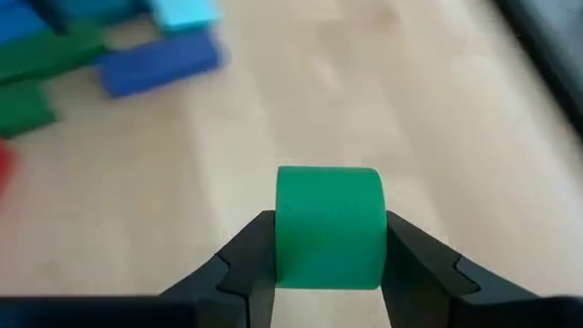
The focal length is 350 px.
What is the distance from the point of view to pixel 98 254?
17.9 centimetres

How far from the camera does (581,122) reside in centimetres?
28.5

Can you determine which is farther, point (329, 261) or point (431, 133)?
point (431, 133)

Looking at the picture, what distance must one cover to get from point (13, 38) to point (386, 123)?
23.8 centimetres

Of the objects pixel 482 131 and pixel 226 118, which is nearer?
pixel 226 118

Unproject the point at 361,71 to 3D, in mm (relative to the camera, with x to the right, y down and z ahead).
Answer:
(53, -70, 266)

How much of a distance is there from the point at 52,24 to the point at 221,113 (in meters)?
0.097

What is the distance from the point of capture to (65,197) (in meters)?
0.187

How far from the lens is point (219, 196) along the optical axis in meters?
0.205

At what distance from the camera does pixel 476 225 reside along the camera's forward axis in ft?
0.764

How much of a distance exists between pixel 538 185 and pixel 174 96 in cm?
26.7

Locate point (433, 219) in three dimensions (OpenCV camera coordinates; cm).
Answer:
(9.3, 3.6, 22.8)

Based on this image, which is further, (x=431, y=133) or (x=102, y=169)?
(x=431, y=133)

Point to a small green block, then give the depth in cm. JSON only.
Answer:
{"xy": [331, 227], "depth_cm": 9.0}

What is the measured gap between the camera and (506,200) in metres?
0.246

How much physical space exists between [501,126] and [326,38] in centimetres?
15.5

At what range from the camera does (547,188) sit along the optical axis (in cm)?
25.8

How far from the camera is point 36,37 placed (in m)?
0.205
